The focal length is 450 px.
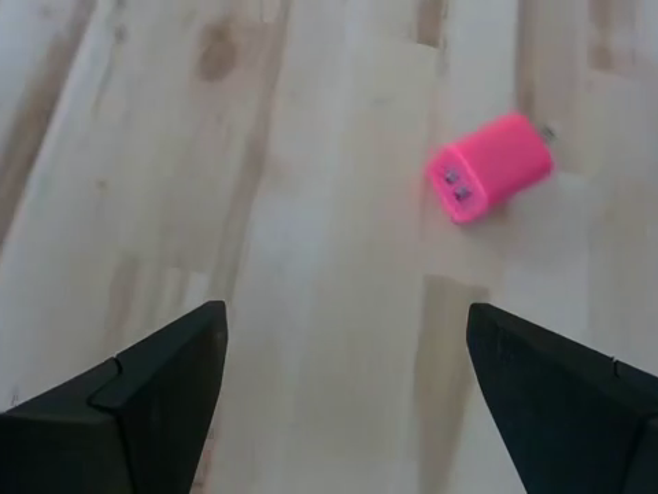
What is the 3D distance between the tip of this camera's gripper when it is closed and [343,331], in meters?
0.086

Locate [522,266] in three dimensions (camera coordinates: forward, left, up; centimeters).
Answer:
(21.8, -9.3, -1.0)

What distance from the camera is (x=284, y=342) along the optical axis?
188mm

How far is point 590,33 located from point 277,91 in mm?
189

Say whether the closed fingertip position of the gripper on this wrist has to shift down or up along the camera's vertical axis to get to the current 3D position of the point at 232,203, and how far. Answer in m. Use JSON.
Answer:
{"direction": "up", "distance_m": 0.039}

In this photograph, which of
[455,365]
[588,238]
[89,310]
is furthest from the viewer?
[588,238]

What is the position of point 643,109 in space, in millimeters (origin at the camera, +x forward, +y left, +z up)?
(256, -176, 77)

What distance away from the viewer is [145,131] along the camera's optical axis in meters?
0.201

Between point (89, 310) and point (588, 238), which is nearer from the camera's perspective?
point (89, 310)

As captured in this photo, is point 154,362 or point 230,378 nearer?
point 154,362

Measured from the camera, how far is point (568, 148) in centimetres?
24.0

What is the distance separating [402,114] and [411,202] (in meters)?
0.047

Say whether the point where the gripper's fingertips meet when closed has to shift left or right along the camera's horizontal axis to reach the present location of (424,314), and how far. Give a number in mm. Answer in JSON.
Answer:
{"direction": "right", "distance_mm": 39}

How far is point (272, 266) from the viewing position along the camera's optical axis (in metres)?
0.196

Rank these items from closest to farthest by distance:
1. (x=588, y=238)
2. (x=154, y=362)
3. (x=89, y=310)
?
(x=154, y=362), (x=89, y=310), (x=588, y=238)

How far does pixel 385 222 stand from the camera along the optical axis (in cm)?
21.1

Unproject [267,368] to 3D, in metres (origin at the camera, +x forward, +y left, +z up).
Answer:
(0.184, 0.026, -0.051)

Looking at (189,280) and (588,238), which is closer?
(189,280)

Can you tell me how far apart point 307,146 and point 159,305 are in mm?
100

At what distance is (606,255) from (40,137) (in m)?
0.276

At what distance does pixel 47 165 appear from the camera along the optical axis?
189 mm

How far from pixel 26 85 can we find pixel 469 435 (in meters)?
0.253

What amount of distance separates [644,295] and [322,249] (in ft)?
0.531

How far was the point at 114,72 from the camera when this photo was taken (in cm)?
20.6

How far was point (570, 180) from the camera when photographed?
0.236m

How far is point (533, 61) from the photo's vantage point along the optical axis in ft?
0.827

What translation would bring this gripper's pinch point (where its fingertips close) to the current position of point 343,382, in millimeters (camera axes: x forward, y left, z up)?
(79, -2, -37)
